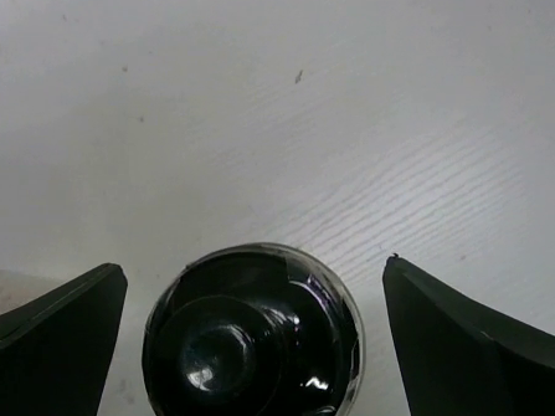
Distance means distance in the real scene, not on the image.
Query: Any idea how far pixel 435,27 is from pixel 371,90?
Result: 0.048 metres.
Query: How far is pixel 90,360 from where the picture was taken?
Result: 0.122 metres.
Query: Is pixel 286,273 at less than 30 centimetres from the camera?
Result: Yes.
